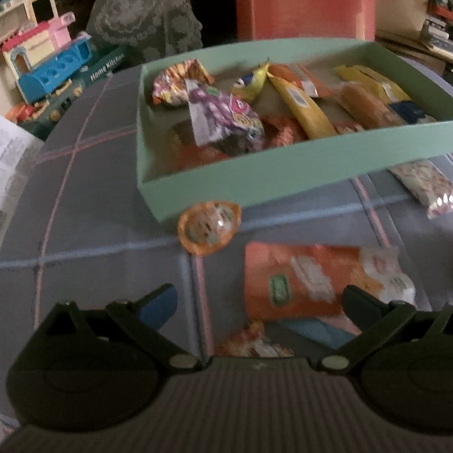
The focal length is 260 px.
Question: Please determine how far apart the orange pouch seen at <301, 279> and the round orange snack seen at <209, 227> are.
A: 15.8 cm
B: 7.7 cm
Answer: B: 7.7 cm

Question: The round orange snack seen at <209, 227>: how wide?
A: 10.4 cm
B: 3.1 cm
C: 7.0 cm
D: 4.7 cm
Answer: D: 4.7 cm

Question: Tell me how far into the scene the round orange snack seen at <209, 227> sits, measured from the camera.
A: 13.4 cm
B: 6.7 cm
C: 9.5 cm
D: 19.0 cm
Answer: D: 19.0 cm

